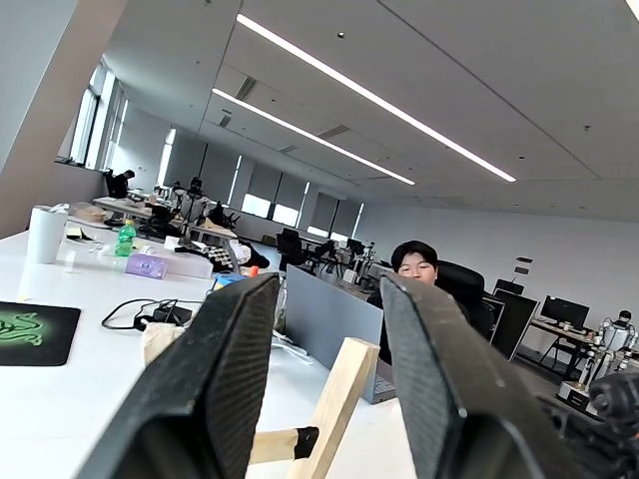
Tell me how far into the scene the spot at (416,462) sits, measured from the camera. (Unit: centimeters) Looks like 6.6 cm.
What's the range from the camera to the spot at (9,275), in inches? Maybe 30.1 in.
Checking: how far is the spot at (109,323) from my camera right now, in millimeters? Maybe 690 mm.
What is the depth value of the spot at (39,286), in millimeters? Estimated at 763 mm.
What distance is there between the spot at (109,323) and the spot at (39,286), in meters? Estimated: 0.256 m.
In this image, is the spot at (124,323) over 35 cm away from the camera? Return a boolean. true
